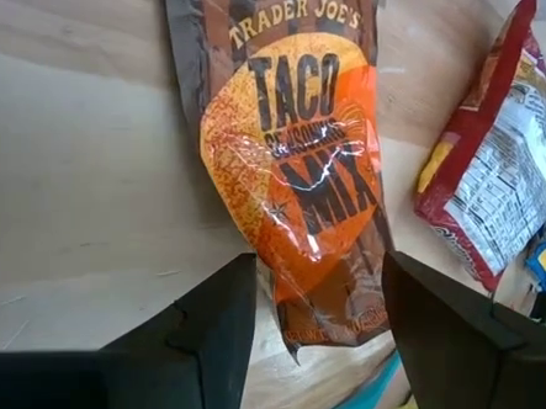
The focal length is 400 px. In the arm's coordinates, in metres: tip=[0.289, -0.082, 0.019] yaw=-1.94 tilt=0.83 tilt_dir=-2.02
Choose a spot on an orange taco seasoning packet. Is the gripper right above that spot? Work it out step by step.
Orange taco seasoning packet: at (275, 38)
Spot straight below the gripper: (318, 267)
Gap right in the picture ≈ 0.007 m, after correcting for the viewing angle (in raw pixels, the point is left of the landing spot)
Gap up in the picture ≈ 0.059 m
Picture right, in the arm's axes = (cos(yaw), sin(yaw)) = (cos(-1.94), sin(-1.94)) = (-0.361, -0.933)
Picture up, in the arm's axes = (-sin(yaw), cos(yaw)) = (0.933, -0.361)
Move = gap right × picture right + gap up × picture up = 0.007 × (-0.361, -0.933) + 0.059 × (0.933, -0.361) = (0.053, -0.028) m
Target = tip + move = (0.289, -0.082) + (0.053, -0.028) = (0.342, -0.110) m
Distance to move = √(0.053² + (-0.028)²) = 0.060 m
Lined up (within 0.02 m)? 0.060 ≥ 0.02, so no
